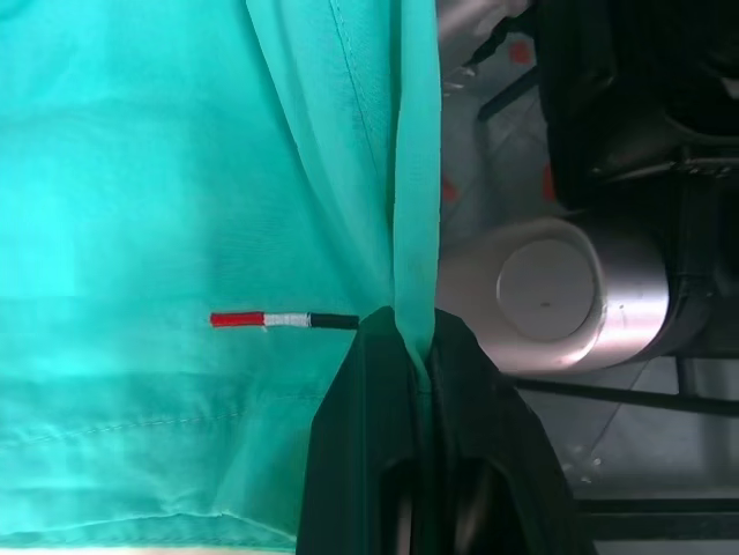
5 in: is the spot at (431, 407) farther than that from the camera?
no

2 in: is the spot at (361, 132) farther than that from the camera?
yes

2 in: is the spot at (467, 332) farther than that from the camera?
yes

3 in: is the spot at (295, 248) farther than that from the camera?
yes

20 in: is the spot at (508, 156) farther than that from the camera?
yes

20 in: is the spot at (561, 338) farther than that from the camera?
no

